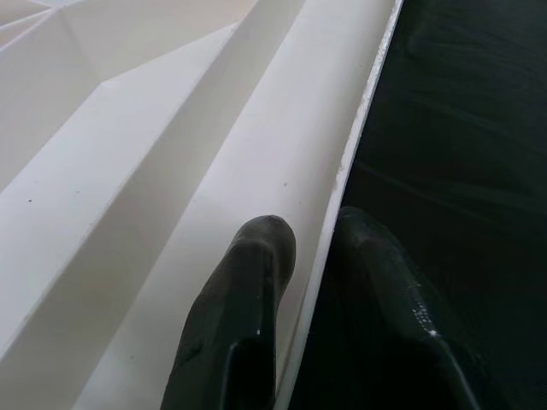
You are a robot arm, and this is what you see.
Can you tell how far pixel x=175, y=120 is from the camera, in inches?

~5.2 inches

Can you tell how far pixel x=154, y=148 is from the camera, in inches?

~4.8 inches

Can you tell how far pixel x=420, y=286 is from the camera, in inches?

~2.5 inches

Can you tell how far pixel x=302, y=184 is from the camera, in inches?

~5.7 inches

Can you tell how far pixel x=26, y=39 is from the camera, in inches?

~6.8 inches

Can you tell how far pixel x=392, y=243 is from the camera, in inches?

~2.8 inches

